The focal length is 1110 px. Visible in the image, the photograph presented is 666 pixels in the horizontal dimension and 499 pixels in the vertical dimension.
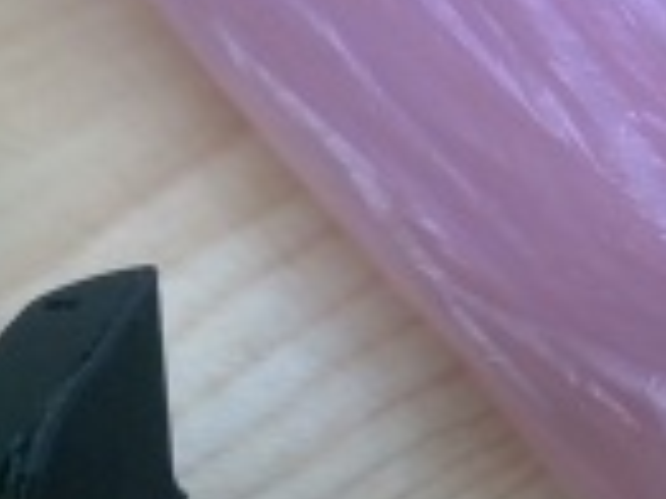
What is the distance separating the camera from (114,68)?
18.4cm

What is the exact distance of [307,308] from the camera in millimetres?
157

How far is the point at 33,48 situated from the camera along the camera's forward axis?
7.35 inches

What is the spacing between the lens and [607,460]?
0.423 feet

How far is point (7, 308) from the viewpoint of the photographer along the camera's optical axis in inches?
6.24

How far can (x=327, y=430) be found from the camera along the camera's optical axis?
0.146 metres

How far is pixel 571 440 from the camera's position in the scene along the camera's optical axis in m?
0.131

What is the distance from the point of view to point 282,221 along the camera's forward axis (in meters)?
0.165

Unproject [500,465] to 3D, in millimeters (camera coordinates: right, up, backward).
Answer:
(22, -28, -140)

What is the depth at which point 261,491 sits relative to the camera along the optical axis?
14.1 cm

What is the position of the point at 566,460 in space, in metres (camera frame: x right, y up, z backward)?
(0.029, -0.026, -0.133)

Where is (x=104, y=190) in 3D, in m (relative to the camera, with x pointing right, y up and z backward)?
(-0.034, 0.008, -0.170)
